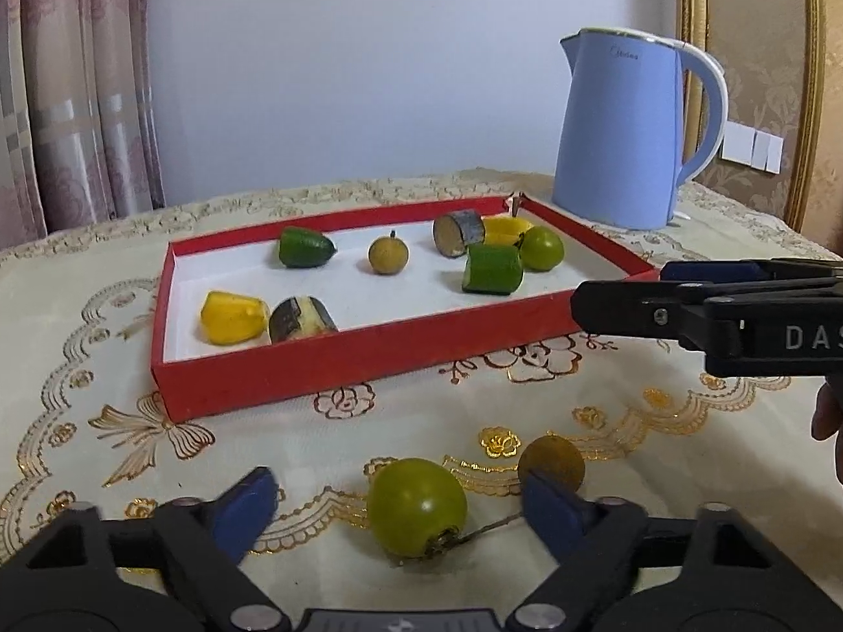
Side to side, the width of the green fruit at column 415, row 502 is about 3 centimeters.
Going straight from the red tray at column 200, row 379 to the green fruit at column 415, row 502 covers 12 centimeters.
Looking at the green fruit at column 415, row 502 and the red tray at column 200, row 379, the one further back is the red tray.
